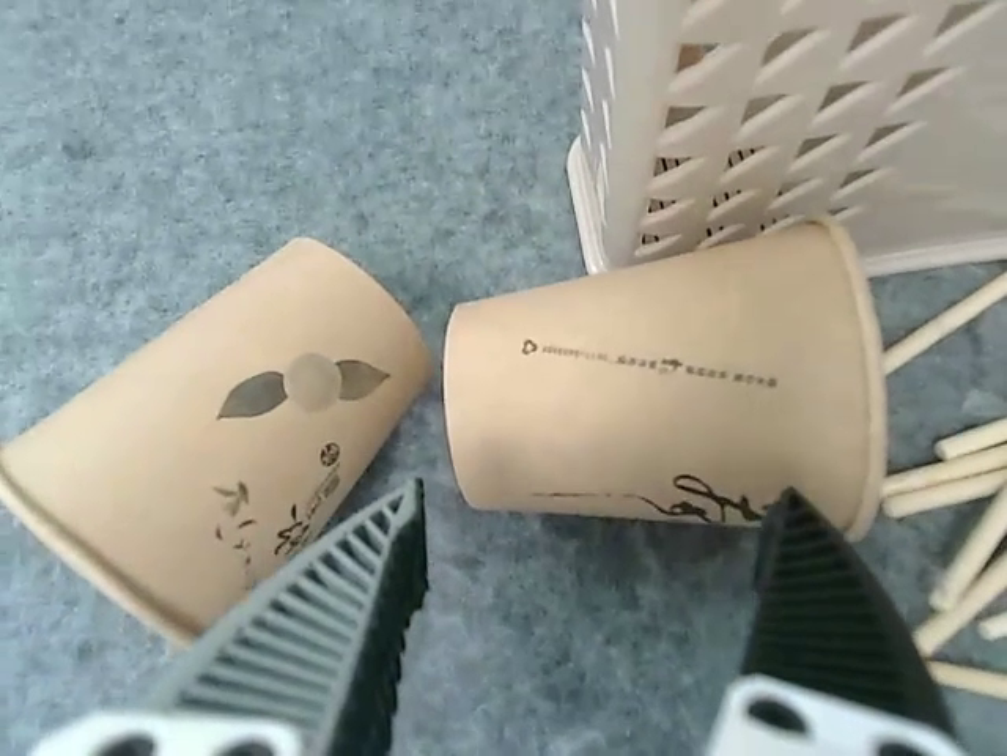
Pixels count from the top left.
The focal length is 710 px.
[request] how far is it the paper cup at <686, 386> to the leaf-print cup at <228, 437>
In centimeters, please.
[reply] Close to 8.9 cm.
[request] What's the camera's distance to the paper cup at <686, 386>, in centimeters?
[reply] Depth: 13.4 cm.
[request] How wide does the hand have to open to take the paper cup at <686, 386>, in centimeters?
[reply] 5.3 cm or so.
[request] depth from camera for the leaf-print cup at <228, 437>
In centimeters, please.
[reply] The leaf-print cup at <228, 437> sits about 14.1 cm away.
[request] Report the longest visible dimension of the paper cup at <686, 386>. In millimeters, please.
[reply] About 81 mm.
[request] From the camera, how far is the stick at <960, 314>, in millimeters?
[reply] 178 mm.
